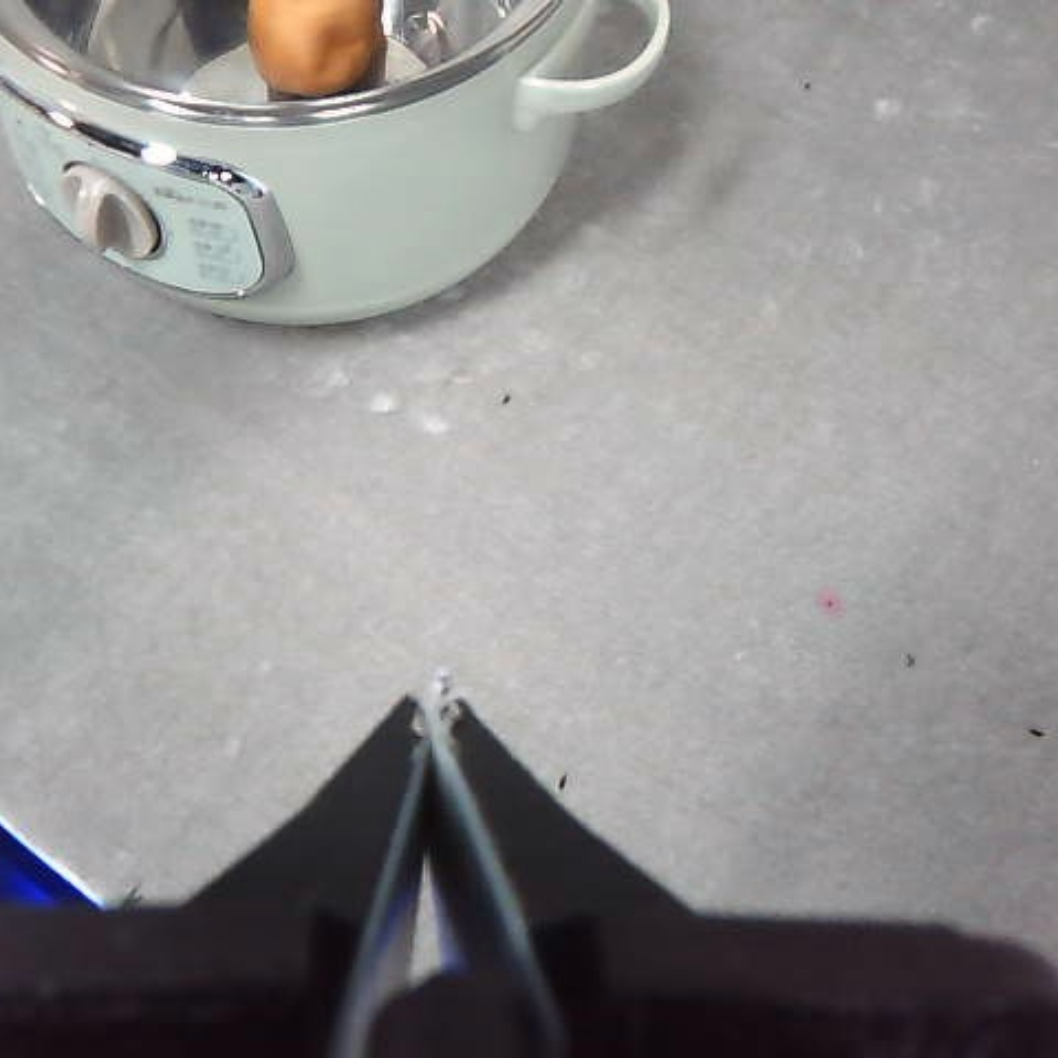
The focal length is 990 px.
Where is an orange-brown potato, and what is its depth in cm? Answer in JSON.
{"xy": [314, 45], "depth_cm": 38.9}
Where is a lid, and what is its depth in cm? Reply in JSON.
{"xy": [170, 56], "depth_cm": 45.9}
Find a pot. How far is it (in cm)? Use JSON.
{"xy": [342, 208], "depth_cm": 35.8}
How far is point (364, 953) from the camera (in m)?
0.08
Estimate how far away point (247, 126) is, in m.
0.32
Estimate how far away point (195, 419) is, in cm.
42.8
